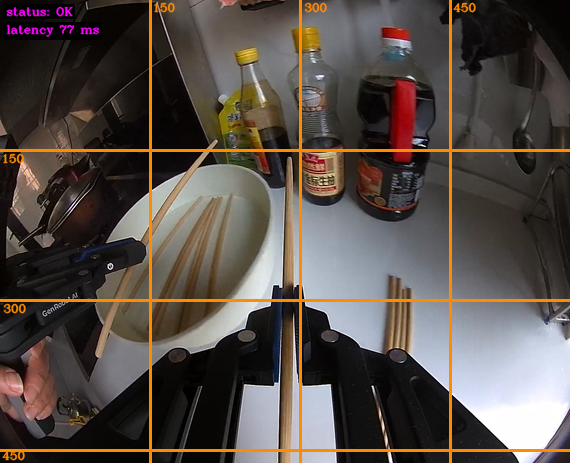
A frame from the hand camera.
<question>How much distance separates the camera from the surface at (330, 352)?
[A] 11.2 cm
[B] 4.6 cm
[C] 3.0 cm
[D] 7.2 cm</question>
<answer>D</answer>
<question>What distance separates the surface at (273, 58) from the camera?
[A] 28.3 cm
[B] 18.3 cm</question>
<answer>A</answer>
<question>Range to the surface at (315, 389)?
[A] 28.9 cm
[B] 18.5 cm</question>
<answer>B</answer>
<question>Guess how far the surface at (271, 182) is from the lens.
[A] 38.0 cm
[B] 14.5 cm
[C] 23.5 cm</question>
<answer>A</answer>
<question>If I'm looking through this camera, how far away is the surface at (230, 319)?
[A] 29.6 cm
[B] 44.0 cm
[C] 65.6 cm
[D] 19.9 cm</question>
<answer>D</answer>
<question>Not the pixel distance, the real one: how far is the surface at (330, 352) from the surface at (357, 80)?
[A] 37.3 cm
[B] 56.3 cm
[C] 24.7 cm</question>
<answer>A</answer>
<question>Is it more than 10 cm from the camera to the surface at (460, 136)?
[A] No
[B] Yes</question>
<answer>B</answer>
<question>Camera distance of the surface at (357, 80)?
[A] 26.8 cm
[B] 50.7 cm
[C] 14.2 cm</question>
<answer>A</answer>
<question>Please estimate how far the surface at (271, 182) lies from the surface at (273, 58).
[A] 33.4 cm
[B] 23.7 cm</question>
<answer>B</answer>
